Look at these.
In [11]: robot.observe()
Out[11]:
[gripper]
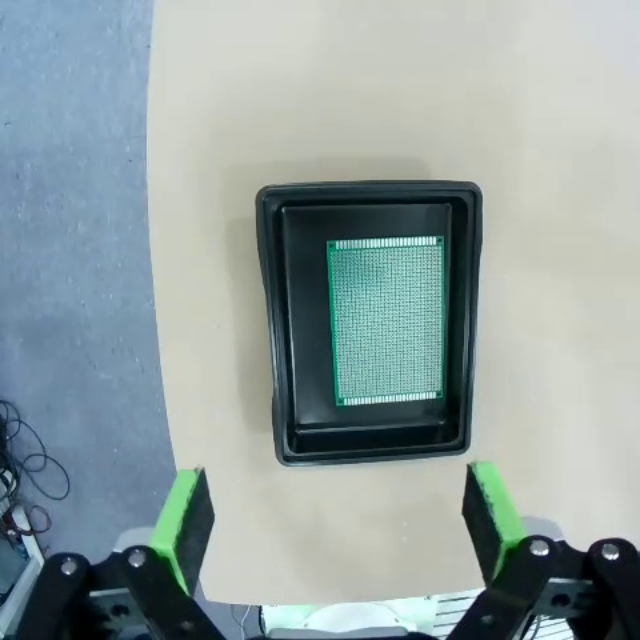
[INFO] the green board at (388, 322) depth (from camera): 13.0 inches
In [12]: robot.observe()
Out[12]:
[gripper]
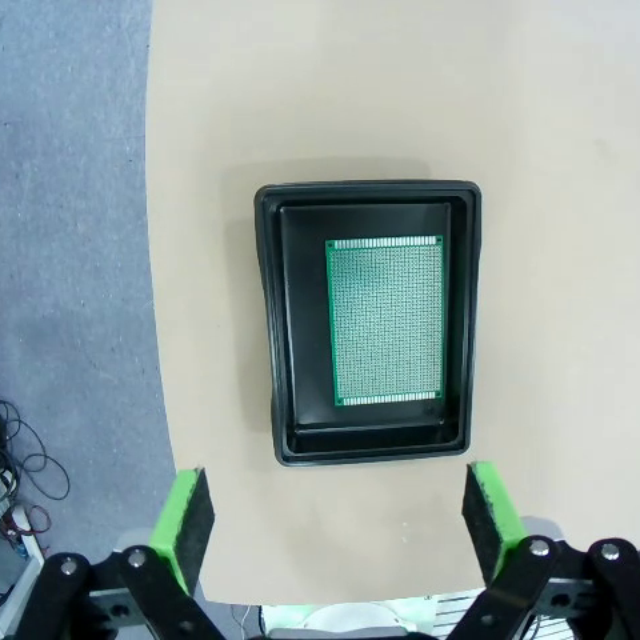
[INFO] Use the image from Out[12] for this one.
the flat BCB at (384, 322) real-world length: 4.6 inches
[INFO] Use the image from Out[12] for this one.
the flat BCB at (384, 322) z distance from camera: 13.0 inches
